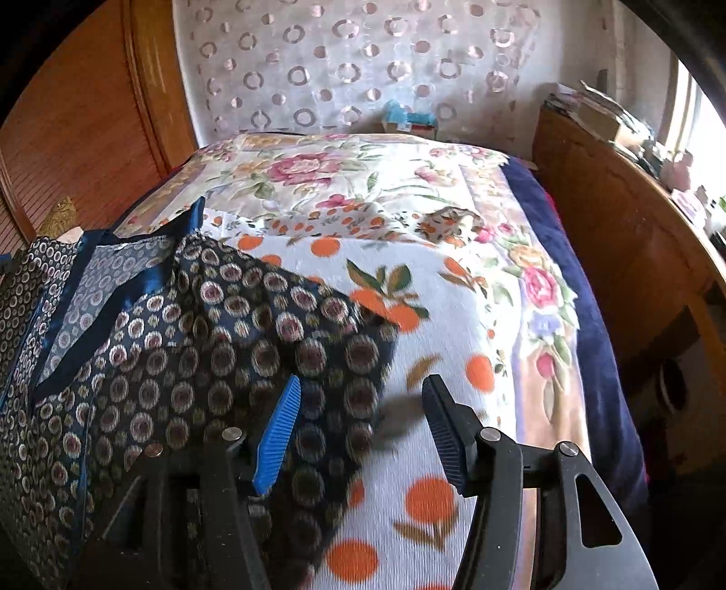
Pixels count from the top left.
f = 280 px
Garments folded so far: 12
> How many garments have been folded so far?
12 garments
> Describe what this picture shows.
A two-fingered gripper reaches over a bed with patterned covers, where a dark garment printed with circles is spread out, with wooden furniture on both sides and a light curtain behind.
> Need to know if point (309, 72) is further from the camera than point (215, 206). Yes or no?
yes
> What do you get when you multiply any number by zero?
Multiplying any number by zero gives zero.
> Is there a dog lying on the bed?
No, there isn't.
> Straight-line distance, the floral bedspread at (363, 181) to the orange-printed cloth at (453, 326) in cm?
It comes to 75.0 centimeters.
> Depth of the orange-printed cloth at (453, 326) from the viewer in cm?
I'd estimate 14.9 centimeters.
